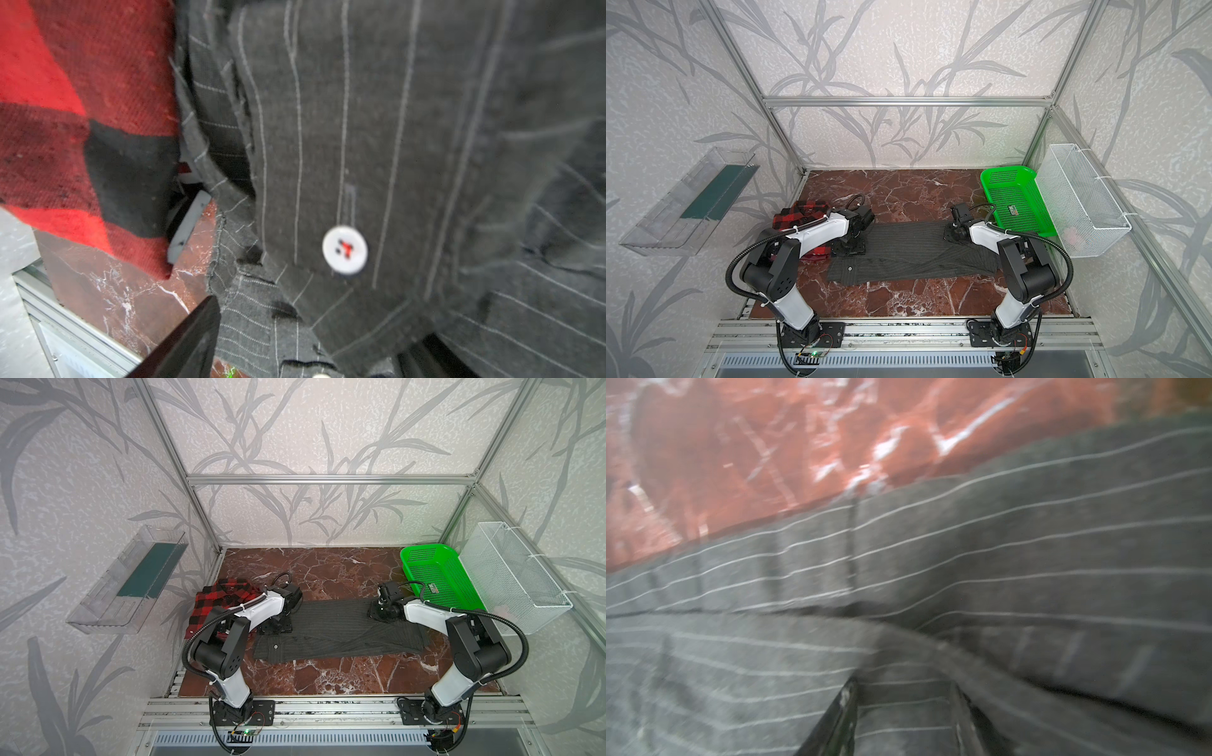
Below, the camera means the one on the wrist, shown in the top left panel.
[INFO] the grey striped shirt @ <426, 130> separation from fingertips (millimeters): 83
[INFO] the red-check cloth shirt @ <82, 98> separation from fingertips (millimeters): 107
